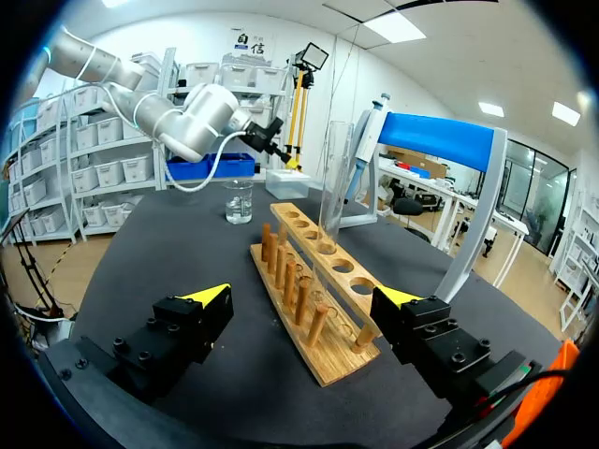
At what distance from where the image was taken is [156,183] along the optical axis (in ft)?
4.63

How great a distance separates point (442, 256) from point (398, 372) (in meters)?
0.31

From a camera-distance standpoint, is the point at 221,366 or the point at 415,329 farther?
the point at 221,366

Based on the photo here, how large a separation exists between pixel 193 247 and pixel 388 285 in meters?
0.34

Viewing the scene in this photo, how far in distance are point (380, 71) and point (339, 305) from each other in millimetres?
3649

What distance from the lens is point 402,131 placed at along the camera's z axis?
0.941 feet

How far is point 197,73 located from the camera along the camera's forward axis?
1.16 meters

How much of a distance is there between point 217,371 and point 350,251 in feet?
0.98

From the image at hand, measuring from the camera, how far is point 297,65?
1.35m

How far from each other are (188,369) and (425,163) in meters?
3.37

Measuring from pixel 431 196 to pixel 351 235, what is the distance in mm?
3498

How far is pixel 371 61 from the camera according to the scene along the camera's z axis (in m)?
2.31

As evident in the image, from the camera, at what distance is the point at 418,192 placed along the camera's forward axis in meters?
2.84

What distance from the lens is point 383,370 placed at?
0.475 feet

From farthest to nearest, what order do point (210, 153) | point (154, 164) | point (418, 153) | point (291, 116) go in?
1. point (418, 153)
2. point (210, 153)
3. point (291, 116)
4. point (154, 164)

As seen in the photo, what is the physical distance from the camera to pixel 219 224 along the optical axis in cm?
40.5

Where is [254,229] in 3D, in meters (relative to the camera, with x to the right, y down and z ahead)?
(-0.102, 0.023, 0.399)

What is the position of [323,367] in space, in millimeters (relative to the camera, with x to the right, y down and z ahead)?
(18, 135, 141)

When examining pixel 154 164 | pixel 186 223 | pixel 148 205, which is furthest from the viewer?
pixel 154 164

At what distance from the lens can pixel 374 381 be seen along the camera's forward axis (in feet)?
0.44

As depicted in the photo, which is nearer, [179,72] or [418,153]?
[179,72]

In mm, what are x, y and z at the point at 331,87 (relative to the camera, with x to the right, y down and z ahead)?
(390, -1810, 2275)

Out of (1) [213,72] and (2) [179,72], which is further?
(2) [179,72]
